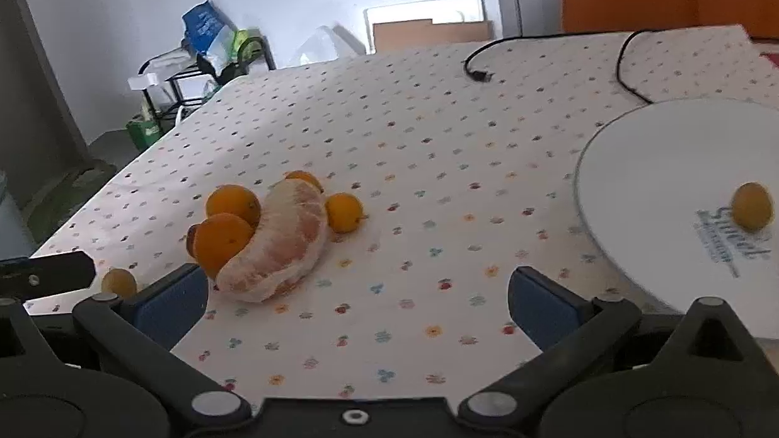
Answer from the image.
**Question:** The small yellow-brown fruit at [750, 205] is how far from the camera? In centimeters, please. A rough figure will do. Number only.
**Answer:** 19

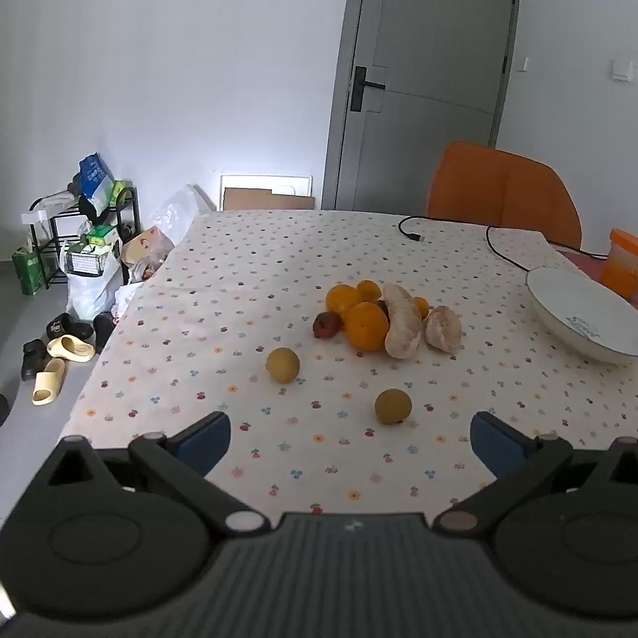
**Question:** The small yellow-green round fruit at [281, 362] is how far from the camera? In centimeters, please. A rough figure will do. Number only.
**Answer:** 28

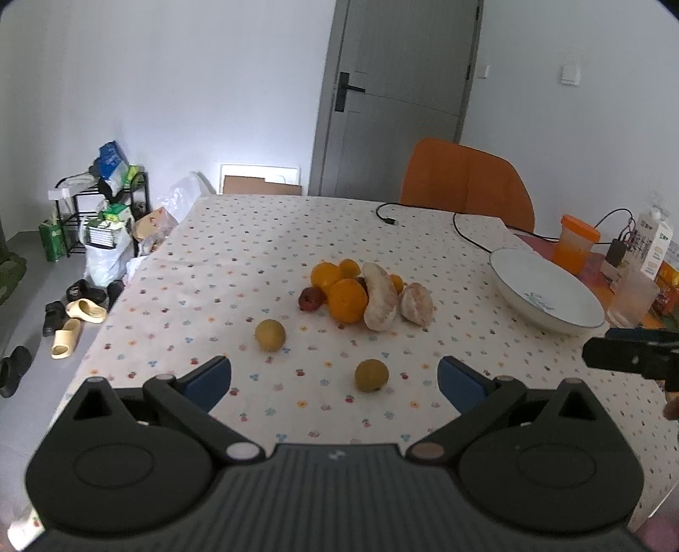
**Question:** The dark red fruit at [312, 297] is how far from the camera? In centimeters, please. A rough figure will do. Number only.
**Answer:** 31

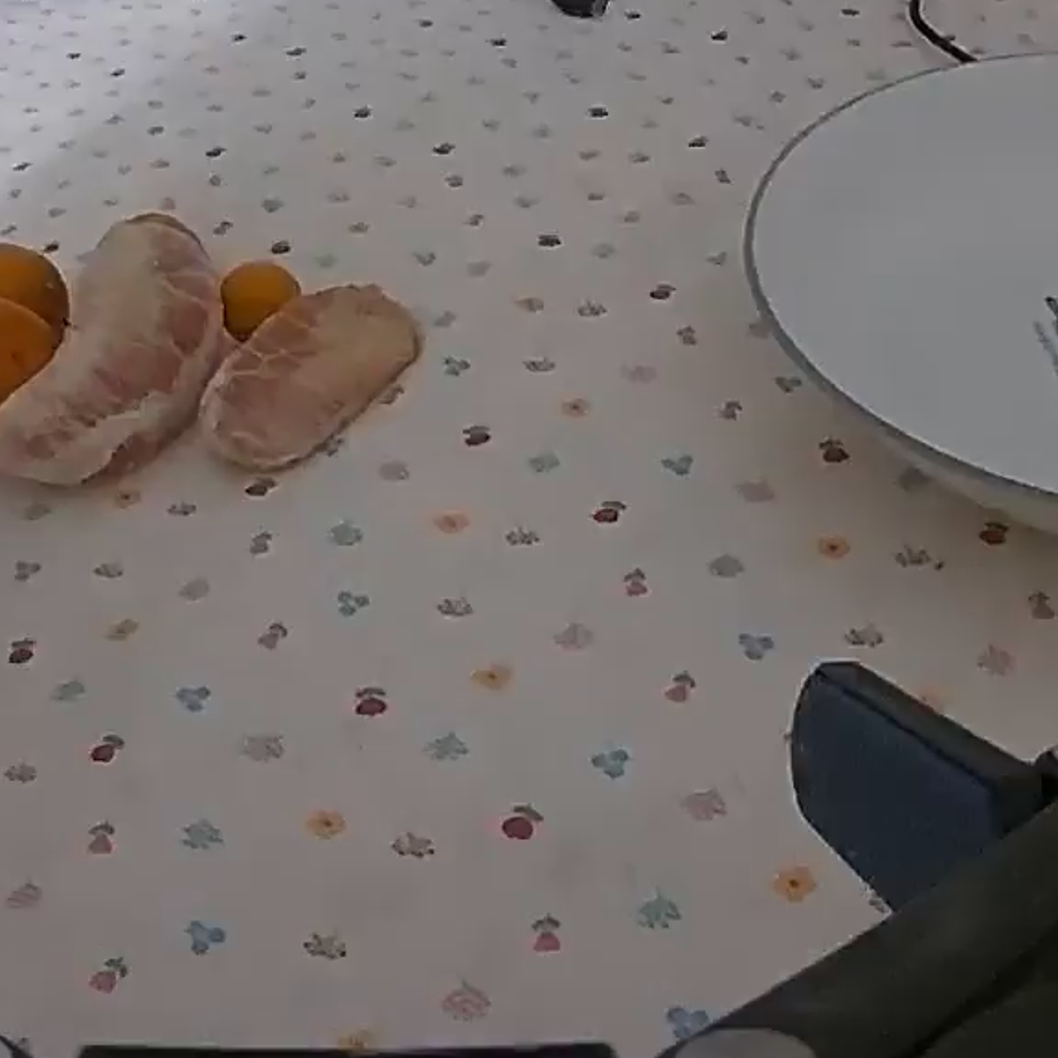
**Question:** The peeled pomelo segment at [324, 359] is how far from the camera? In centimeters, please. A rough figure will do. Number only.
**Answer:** 36

